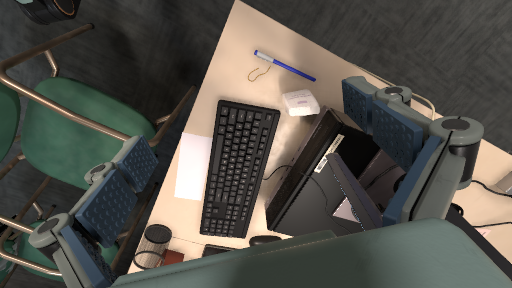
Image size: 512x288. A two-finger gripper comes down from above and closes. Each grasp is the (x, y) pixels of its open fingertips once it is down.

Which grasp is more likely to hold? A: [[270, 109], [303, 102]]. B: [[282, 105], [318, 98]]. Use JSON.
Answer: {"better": "B", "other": "finger_hits_object"}

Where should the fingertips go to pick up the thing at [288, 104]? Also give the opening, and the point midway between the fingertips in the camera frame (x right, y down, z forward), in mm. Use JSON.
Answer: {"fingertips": [[280, 110], [320, 99]], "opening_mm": 84, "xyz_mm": [92, -80, 501]}

